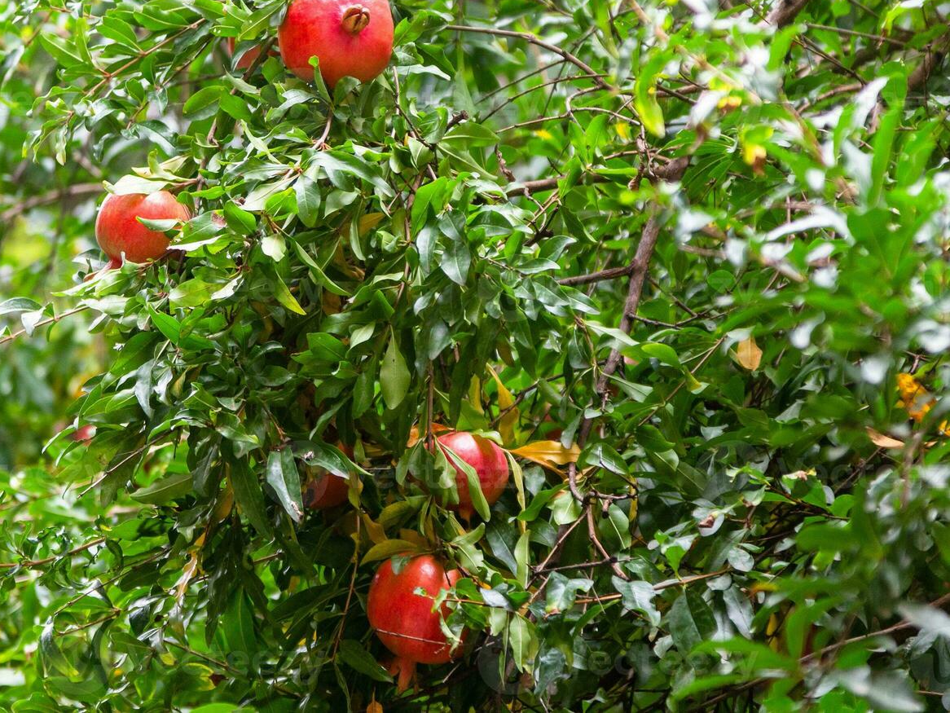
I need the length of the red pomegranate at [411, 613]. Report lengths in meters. about 0.10 m
